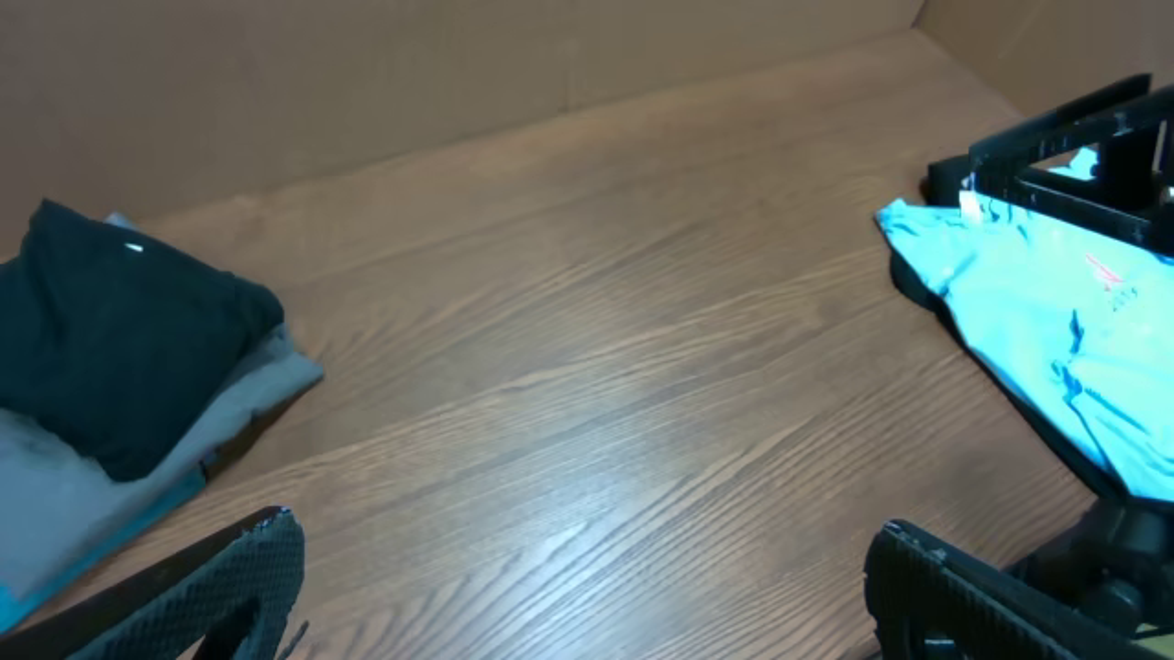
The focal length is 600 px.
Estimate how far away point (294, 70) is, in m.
0.635
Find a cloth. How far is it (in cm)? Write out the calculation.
Pixel: (132, 323)
Endpoints: (50, 431), (170, 247)
Size in the image = sqrt((170 - 50)^2 + (431 - 247)^2) = 220 px
Real size ≈ 18.4 cm
Distance from the camera = focal length * real size / size in the image = 600 * 18.4 / 220 = 50.2 cm
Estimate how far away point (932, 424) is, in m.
0.637
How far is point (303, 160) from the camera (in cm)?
72.9
